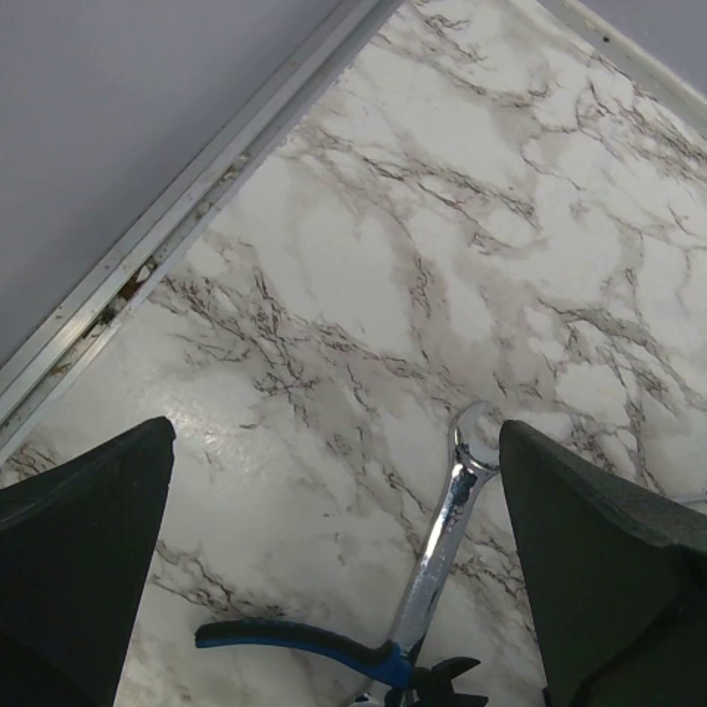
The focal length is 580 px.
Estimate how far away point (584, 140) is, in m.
0.43
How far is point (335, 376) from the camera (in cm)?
34.3
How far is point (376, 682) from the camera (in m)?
0.31
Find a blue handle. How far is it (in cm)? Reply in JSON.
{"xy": [383, 663], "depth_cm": 30.4}
